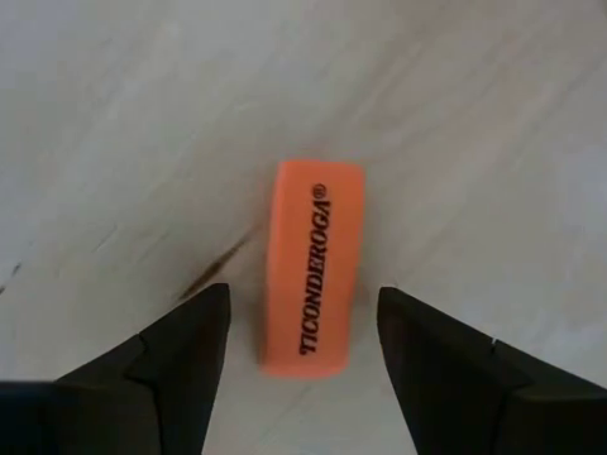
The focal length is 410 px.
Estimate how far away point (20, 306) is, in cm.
9.7
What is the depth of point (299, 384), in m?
0.108
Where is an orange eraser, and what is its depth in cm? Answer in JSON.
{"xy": [316, 215], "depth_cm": 9.1}
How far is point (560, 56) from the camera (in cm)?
10.3
